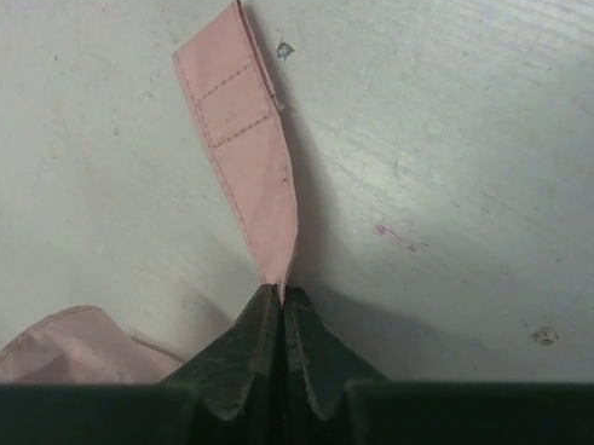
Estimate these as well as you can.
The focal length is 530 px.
> Camera distance of the spot at (41, 250) (cm)?
Its depth is about 21 cm.
> What's the 3D distance the spot at (238, 273) to the spot at (4, 279) (cm)?
13 cm or so.
> At what distance from the camera does the spot at (564, 44) appear (cm)?
Maybe 11 cm.
> How far is it from the spot at (564, 44) over to the spot at (48, 125) (cm)?
Around 17 cm.
> camera to the spot at (4, 279) distance pls
[cm]
Its depth is about 23 cm.
> how far the spot at (576, 259) from the spot at (350, 129)
[cm]
Looks like 6 cm.
> With the spot at (350, 129) as zero, what's the depth of the spot at (48, 125) (cm)?
6 cm, approximately.
